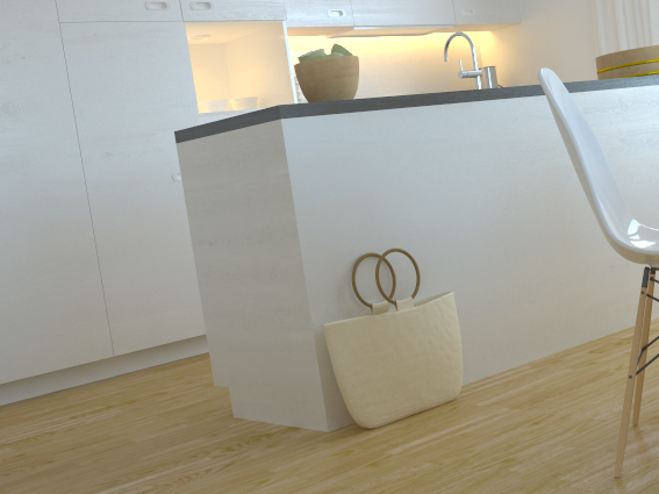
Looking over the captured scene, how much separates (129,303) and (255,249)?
1.62 meters

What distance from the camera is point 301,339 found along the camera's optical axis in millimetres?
3018

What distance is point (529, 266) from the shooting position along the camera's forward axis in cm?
354

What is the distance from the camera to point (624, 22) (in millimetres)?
5857

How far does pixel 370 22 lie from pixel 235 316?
294 cm

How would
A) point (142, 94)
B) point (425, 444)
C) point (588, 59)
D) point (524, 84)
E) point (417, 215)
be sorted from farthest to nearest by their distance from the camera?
point (524, 84) → point (588, 59) → point (142, 94) → point (417, 215) → point (425, 444)

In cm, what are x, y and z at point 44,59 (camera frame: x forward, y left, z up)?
(441, 119, 79)

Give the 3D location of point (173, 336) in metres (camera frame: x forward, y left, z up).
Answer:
(4.72, 0.70, -0.41)

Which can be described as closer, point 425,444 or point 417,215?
point 425,444

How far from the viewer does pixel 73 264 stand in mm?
4448

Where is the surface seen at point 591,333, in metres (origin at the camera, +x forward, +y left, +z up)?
(3.73, -0.96, -0.32)

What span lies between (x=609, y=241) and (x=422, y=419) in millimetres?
1012

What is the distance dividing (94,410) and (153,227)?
1063 millimetres

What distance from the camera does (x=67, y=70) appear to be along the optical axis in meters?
4.47

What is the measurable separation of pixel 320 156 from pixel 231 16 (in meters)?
2.19

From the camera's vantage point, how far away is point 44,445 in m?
3.41

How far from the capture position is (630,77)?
3.94m

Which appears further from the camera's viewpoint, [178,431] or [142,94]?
[142,94]

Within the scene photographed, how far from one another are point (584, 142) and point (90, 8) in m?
2.80

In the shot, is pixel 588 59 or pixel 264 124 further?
pixel 588 59

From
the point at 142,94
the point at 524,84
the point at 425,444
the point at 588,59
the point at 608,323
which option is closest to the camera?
the point at 425,444

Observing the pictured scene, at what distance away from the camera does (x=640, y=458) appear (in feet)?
7.46

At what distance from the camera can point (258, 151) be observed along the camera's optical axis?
3.04 metres
